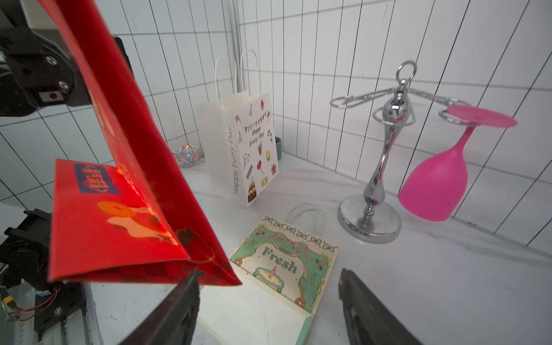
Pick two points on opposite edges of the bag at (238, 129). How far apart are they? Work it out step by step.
Real size: about 22.4 cm
Opposite edges: (200, 138), (273, 122)
Size in the image = sqrt((273 - 200)^2 + (138 - 122)^2) = 75 px
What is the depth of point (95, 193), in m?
0.146
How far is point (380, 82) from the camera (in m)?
0.520
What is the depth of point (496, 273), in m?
0.381
